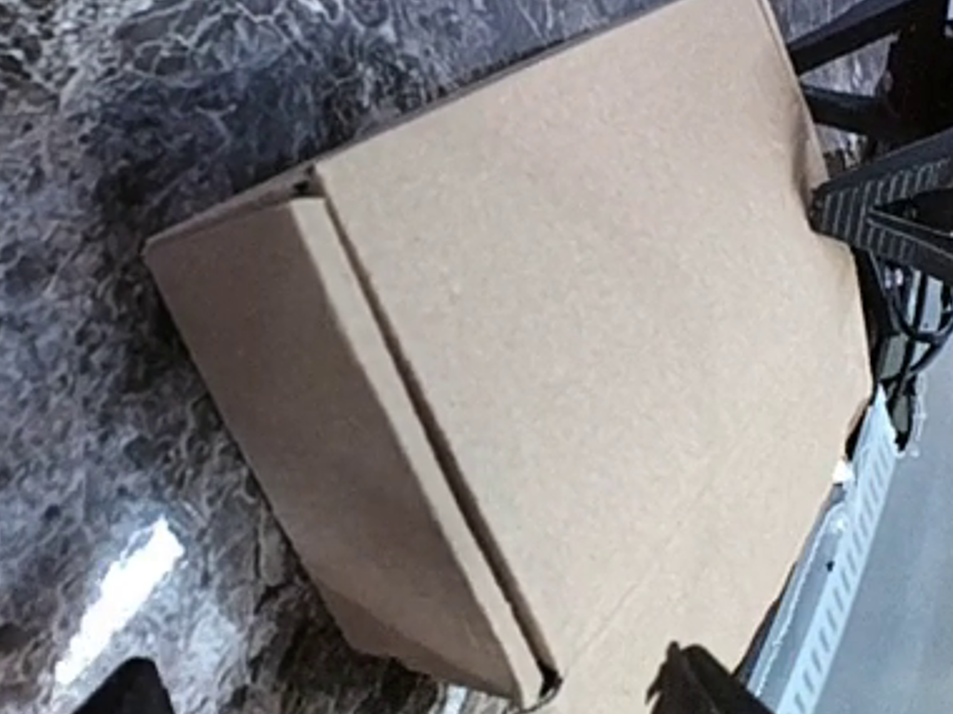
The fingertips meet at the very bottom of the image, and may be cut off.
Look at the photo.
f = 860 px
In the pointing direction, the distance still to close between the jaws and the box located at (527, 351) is 2 in.
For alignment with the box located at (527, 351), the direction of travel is right.
